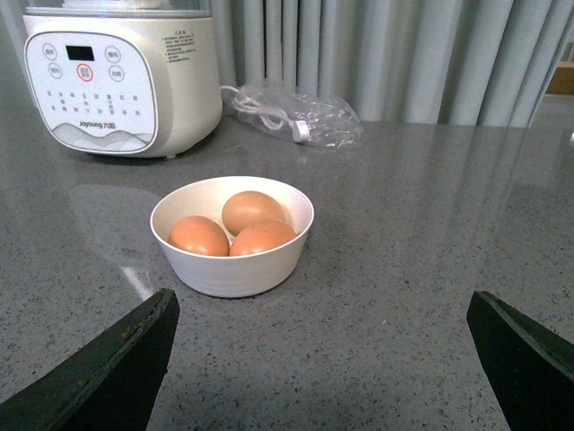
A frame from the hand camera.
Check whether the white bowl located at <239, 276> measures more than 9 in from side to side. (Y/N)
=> N
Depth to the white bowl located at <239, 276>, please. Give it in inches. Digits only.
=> 9.0
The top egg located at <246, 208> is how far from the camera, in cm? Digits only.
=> 28.2
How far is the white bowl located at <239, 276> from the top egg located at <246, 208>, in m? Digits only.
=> 0.069
